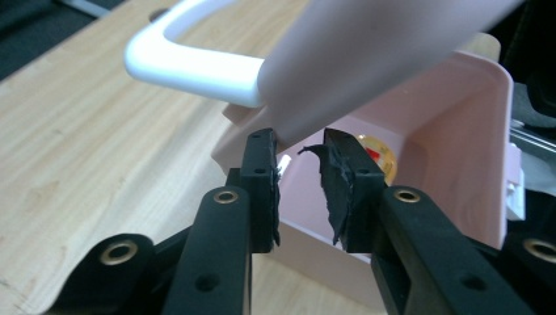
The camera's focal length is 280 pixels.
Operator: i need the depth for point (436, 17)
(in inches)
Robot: 3.3
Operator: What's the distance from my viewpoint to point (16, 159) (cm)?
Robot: 31.7
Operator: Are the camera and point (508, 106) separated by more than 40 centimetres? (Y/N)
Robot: N
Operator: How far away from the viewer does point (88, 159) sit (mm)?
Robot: 323
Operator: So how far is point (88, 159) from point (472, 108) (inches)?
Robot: 16.3
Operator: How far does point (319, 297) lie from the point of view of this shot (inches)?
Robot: 10.3
